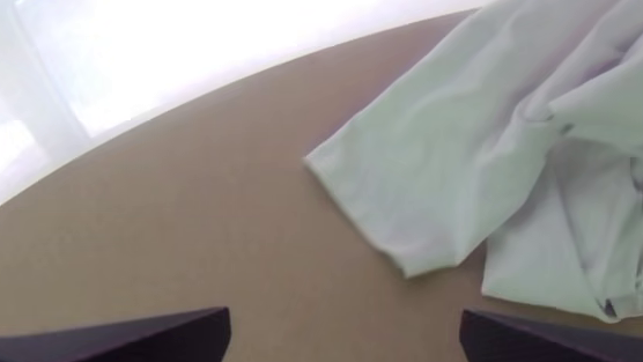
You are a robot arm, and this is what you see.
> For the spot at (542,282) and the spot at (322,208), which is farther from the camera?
spot at (322,208)
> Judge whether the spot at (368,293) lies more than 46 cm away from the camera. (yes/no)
no
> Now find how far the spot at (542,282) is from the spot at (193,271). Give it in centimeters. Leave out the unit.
32.3
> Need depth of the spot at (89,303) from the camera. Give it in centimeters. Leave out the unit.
33.8
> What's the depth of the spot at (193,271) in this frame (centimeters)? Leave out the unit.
36.0
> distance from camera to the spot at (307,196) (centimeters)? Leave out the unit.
40.4
